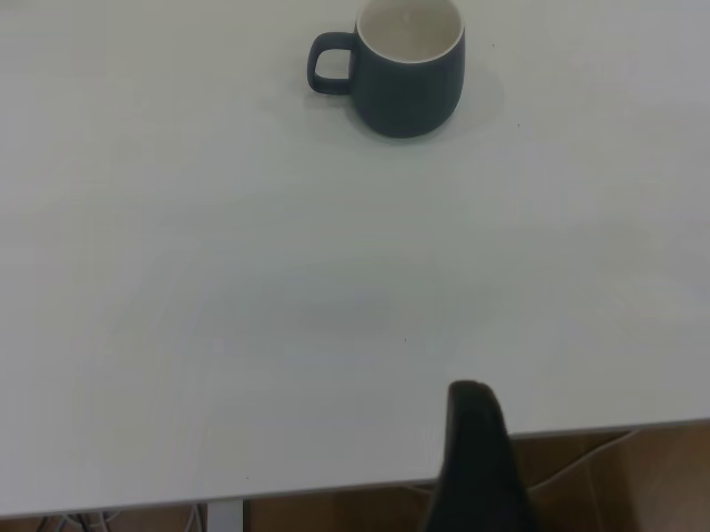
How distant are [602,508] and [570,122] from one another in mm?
712

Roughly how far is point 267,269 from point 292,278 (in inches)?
0.80

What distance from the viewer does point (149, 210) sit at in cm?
54.0

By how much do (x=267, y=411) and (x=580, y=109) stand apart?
0.361 metres

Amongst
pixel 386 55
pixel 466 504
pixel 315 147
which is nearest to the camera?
pixel 466 504

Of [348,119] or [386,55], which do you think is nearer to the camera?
[386,55]

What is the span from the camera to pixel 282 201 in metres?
0.543

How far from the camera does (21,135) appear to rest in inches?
22.43

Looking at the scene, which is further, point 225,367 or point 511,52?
point 511,52

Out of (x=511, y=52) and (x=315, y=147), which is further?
(x=511, y=52)

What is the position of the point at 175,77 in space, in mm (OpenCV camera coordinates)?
(-163, -172, 596)

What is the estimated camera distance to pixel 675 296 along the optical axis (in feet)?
1.663

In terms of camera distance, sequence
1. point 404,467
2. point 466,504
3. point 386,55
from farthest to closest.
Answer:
point 386,55
point 404,467
point 466,504

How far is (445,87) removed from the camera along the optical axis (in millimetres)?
524

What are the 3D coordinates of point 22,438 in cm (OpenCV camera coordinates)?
(-23.0, 11.1, 46.4)

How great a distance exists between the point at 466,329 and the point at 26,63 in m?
0.448

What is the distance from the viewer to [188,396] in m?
0.476

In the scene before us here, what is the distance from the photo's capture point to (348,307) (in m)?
0.504

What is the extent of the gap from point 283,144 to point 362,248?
118mm

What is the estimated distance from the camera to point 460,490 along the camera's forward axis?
0.295 ft

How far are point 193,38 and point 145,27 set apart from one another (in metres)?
0.046

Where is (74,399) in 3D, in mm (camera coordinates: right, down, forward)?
(-199, 87, 475)

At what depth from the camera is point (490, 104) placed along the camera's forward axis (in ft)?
1.912
